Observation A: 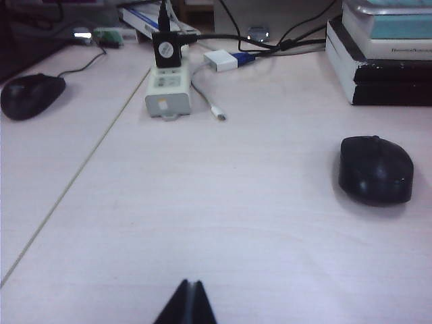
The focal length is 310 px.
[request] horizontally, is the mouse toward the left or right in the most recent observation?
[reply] right
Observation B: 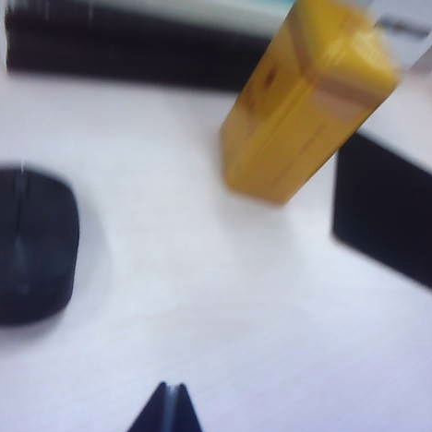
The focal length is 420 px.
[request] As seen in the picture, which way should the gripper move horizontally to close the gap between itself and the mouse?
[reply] left
